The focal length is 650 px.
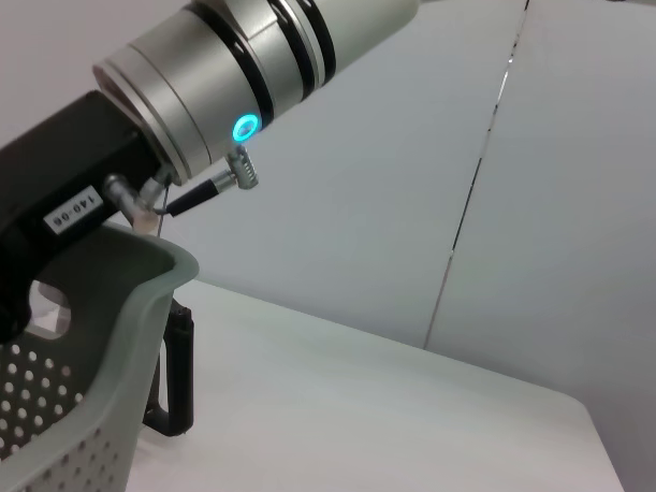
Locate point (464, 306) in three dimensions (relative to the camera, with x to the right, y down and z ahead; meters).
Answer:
(0.175, 0.078, 0.845)

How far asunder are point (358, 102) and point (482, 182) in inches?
7.19

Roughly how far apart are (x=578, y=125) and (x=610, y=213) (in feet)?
0.37

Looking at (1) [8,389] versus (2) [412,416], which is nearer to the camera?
(1) [8,389]

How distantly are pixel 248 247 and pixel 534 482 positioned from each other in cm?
45.7

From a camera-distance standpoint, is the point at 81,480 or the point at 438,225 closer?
the point at 81,480

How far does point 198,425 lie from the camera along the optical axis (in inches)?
20.46

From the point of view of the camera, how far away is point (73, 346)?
0.31 metres

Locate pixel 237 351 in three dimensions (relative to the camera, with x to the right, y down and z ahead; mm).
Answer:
(-94, 110, 680)

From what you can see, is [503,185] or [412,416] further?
[503,185]

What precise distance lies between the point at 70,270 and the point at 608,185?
2.203 feet

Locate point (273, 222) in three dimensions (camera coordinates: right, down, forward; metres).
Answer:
(-0.072, -0.030, 0.856)

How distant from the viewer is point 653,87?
2.512 feet

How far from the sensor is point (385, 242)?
2.766 ft

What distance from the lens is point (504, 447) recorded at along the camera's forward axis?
0.62m

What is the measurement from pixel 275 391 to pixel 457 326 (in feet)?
1.06

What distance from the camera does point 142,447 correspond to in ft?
1.56

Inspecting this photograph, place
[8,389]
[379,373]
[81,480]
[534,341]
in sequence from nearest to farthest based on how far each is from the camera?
1. [81,480]
2. [8,389]
3. [379,373]
4. [534,341]

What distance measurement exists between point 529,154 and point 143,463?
1.873 feet

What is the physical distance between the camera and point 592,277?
32.04 inches

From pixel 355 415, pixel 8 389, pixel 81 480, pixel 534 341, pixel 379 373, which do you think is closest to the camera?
pixel 81 480

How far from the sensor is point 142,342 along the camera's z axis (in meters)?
0.23

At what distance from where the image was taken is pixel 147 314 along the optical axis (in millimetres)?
220
